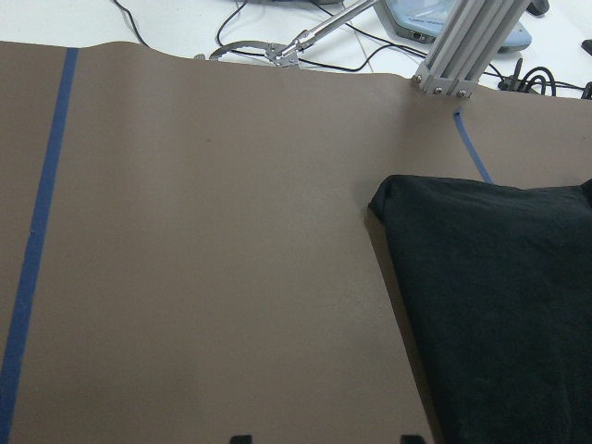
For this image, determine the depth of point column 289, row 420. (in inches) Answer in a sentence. In this image, the depth of point column 289, row 420 is roughly 10.3in.
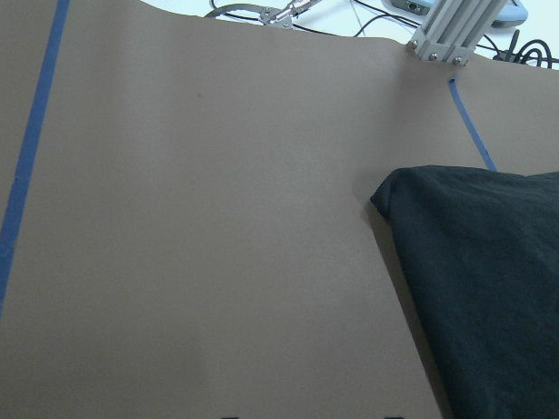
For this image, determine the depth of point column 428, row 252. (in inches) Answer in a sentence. In this image, the depth of point column 428, row 252 is roughly 13.0in.
